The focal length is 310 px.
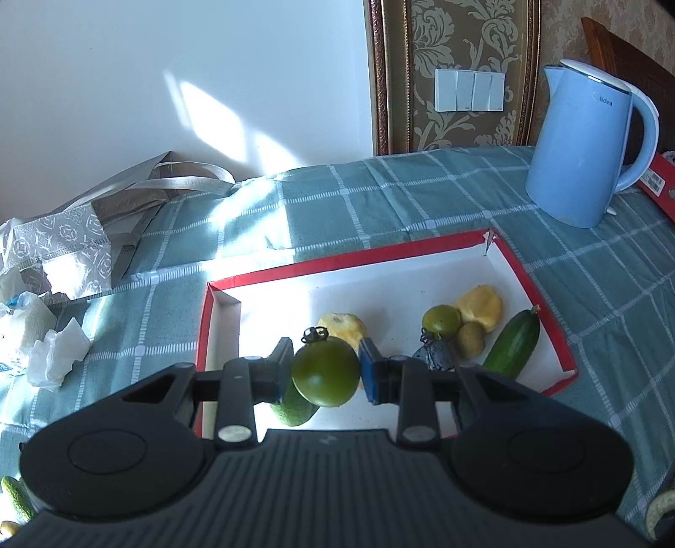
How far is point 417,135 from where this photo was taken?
0.576 m

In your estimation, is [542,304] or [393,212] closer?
[542,304]

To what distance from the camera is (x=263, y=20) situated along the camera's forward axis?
43.5 cm

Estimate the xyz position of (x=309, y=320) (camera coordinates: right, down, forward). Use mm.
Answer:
(-17, 50, 299)

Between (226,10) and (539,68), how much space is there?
26.06 inches

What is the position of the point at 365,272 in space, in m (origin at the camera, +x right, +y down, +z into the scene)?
(0.040, 0.005, 0.324)

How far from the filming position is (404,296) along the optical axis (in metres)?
0.305

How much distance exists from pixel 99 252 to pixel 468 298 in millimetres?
441

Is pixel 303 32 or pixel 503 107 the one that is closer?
pixel 303 32

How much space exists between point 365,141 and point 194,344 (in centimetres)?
51.1

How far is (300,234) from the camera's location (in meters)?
0.392

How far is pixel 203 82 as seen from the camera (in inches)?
19.71

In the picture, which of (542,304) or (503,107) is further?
(503,107)

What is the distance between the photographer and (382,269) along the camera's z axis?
32.5 cm

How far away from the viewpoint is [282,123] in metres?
0.598

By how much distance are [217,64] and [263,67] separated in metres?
0.090

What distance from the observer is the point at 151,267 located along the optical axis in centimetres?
37.1

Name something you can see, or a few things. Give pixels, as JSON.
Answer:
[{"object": "dark stalk", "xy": [315, 334]}]
